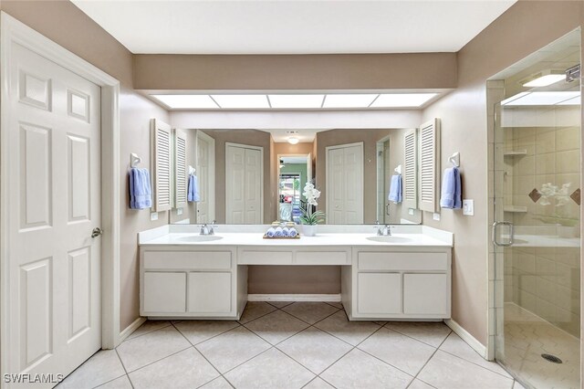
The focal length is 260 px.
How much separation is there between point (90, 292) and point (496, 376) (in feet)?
9.45

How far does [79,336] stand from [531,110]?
349cm

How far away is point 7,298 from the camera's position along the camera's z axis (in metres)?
1.30

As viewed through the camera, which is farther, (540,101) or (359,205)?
(359,205)

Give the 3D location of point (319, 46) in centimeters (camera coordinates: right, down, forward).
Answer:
(23, -121, 212)

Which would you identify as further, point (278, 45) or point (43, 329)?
point (278, 45)

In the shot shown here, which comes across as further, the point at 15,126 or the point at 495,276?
the point at 495,276

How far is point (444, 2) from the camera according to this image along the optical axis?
5.36 feet

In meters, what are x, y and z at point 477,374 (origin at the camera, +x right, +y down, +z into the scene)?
(1.24, 1.21, 1.74)

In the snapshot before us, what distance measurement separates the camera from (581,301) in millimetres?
1285

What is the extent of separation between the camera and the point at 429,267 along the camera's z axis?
2281 mm

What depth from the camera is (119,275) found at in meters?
2.06

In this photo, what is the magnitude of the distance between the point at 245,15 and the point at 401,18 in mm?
1059

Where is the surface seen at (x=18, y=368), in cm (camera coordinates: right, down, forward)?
(-145, 92, 138)

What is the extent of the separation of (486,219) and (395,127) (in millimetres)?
1352

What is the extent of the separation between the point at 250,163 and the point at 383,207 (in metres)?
1.55

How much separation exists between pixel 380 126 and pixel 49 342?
3.20 m

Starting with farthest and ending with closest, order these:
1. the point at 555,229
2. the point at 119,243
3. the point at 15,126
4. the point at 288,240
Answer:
1. the point at 288,240
2. the point at 119,243
3. the point at 555,229
4. the point at 15,126

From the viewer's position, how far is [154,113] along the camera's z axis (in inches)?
101

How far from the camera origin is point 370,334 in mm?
2201

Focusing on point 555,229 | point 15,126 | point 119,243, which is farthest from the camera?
point 119,243

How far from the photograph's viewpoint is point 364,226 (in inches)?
112

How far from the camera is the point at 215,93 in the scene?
2.34m
